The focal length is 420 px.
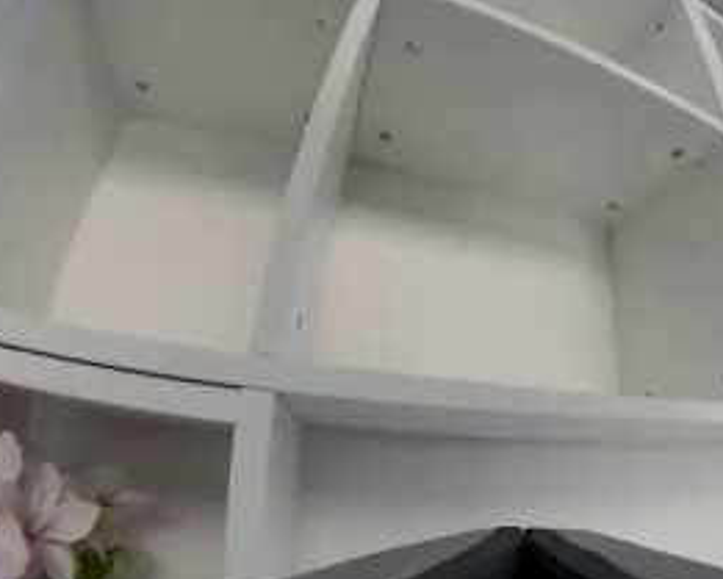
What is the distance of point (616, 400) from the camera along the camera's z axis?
204 millimetres

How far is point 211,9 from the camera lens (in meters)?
0.362

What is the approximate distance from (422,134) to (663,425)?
385mm

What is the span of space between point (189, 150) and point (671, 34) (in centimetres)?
66.4

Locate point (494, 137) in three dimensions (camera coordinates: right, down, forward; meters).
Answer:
(0.138, -0.172, 0.437)

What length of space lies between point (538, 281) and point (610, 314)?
0.385 ft

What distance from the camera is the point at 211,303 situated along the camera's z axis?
0.445 meters

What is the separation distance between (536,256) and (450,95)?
0.771ft

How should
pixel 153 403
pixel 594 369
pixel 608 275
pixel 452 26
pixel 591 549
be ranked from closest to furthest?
pixel 591 549, pixel 153 403, pixel 452 26, pixel 594 369, pixel 608 275

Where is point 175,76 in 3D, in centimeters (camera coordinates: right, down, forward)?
(-20.8, -22.3, 44.4)

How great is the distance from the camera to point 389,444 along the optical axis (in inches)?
16.01

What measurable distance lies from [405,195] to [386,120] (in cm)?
10.0

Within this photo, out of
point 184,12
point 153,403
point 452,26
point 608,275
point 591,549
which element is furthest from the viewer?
point 608,275

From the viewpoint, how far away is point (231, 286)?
1.487 feet

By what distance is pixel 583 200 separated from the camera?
49.7 centimetres

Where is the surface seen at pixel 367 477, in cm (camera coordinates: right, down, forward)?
(-0.2, 18.2, 39.4)

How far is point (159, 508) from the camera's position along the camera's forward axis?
36.4cm

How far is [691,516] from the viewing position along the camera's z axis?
38.9 centimetres

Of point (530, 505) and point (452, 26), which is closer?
point (452, 26)

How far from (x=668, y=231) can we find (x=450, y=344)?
0.304m

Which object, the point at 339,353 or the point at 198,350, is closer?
the point at 198,350

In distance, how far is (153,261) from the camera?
0.456 metres

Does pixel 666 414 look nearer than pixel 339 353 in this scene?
Yes
